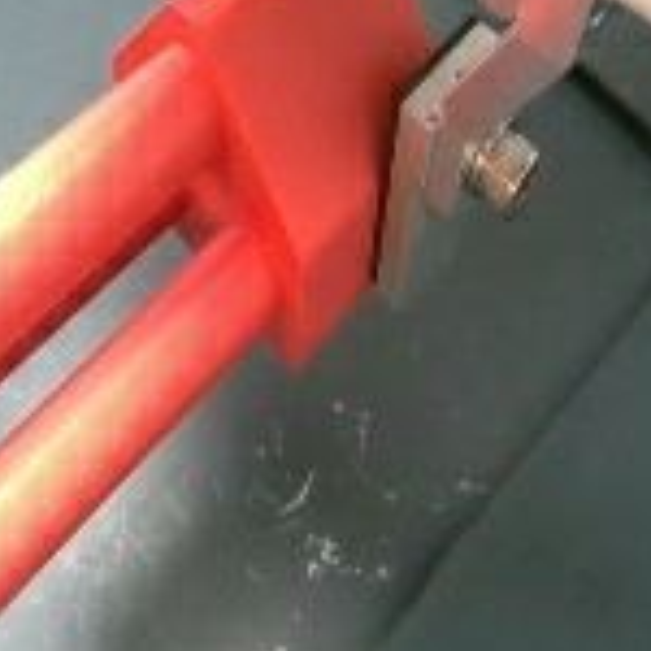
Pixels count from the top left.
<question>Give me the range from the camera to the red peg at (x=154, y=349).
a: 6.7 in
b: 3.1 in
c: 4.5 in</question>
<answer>c</answer>
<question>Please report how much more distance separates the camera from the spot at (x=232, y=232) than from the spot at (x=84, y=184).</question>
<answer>0.8 in</answer>
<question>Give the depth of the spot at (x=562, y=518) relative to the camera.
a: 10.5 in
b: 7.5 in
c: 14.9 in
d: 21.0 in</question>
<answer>b</answer>
